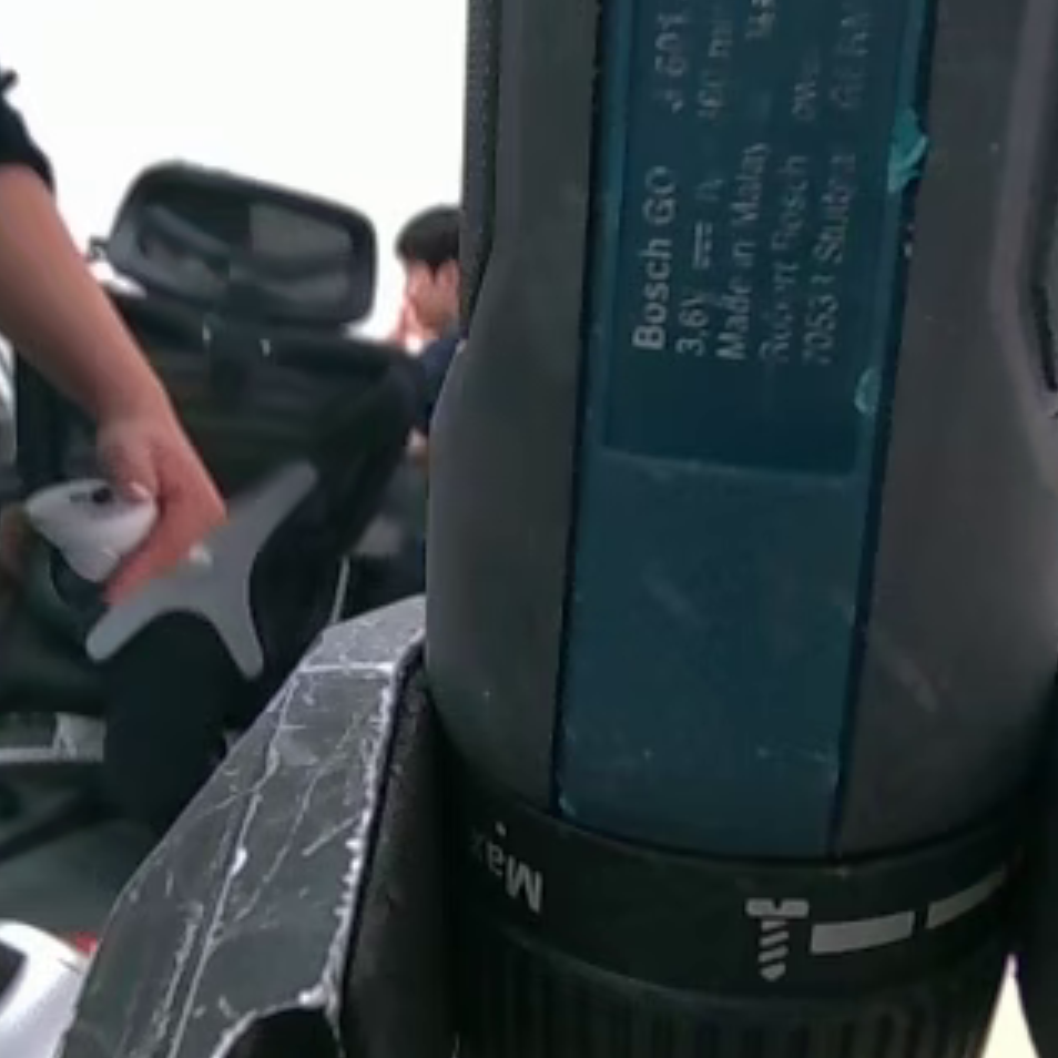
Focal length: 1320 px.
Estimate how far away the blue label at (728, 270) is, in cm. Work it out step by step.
Real size ≈ 1.5 cm
Edges: (592, 263), (904, 281)
Apparent size = √((904 − 592)² + (281 − 263)²) = 313 px
Depth = focal length × real size / apparent size = 1320 × 1.5 / 313 = 6.3 cm
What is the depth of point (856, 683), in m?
0.068
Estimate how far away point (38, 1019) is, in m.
0.287
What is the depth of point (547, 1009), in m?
0.077
